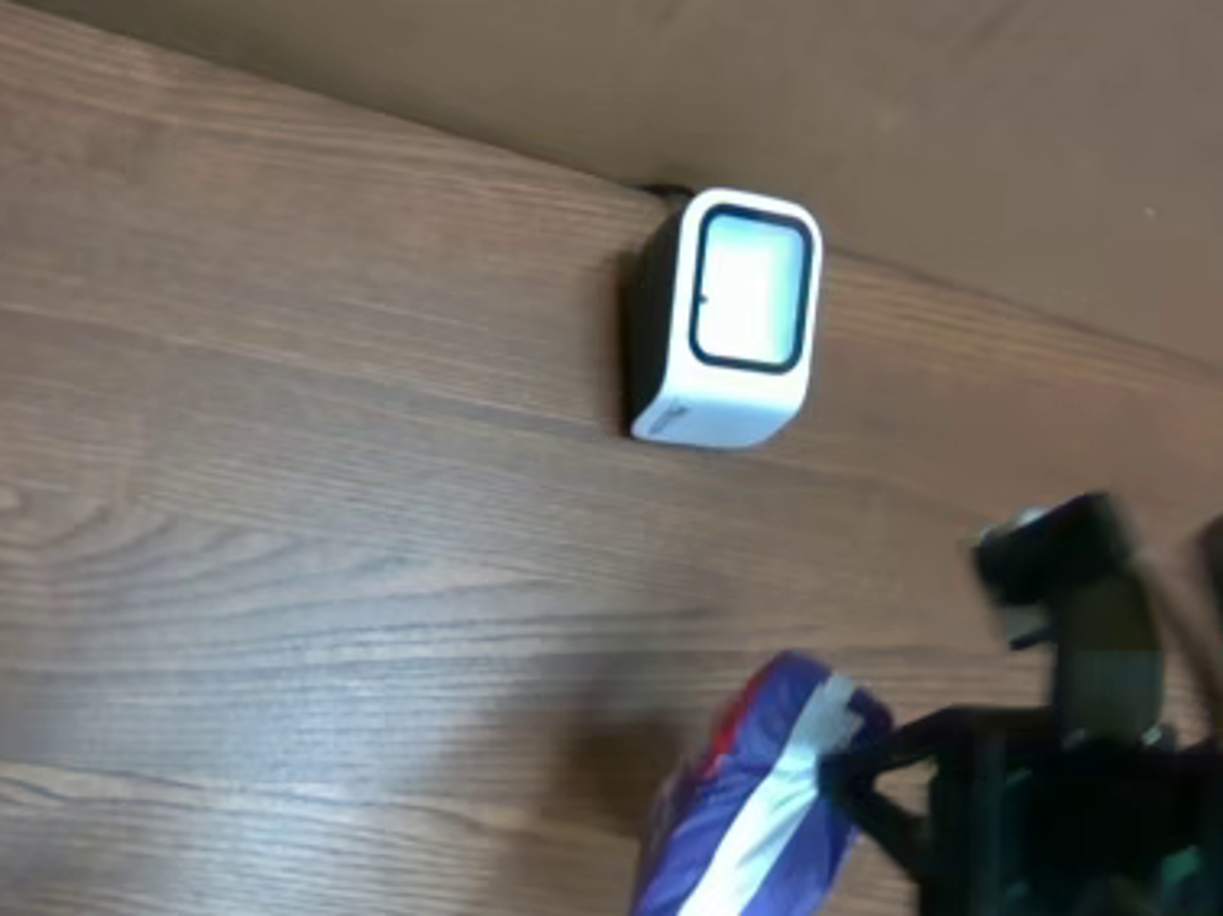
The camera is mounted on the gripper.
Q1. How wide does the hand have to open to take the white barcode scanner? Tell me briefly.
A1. The white barcode scanner: about 99 mm.

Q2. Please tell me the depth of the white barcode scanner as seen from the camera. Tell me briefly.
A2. Roughly 555 mm from the viewpoint.

